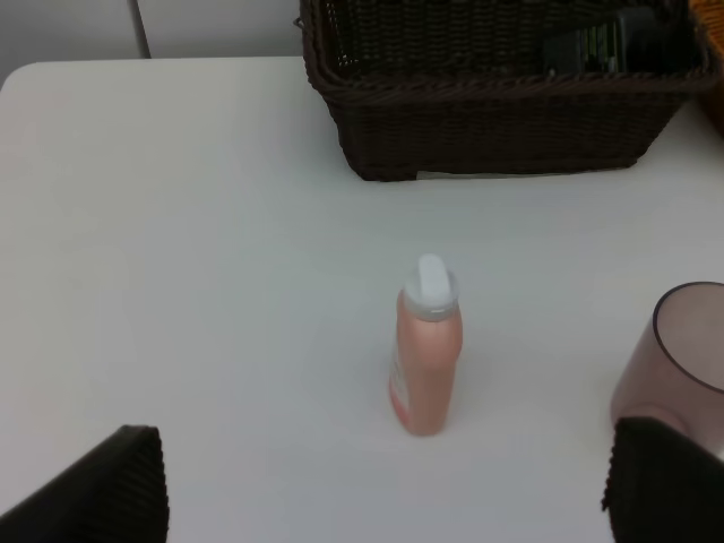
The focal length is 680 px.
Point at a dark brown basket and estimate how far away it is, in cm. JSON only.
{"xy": [485, 123], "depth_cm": 48.4}
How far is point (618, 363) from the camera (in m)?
0.44
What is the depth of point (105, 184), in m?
0.53
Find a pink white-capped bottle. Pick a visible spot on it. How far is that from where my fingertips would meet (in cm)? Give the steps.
Where the fingertips would meet: pixel (386, 443), depth ≈ 12.4 cm
Pink white-capped bottle: pixel (425, 363), depth ≈ 34.6 cm
Forward = object depth - fingertip depth = 34.6 - 12.4 = 22.2 cm
Right of the fingertips ≈ 2.6 cm
Down from the fingertips ≈ 1.4 cm
Distance = sqrt(forward^2 + right^2 + down^2) = sqrt(22.2^2 + 2.6^2 + 1.4^2) = 22.4 cm
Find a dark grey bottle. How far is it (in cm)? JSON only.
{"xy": [611, 40], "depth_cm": 49.3}
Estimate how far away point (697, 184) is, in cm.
54.6
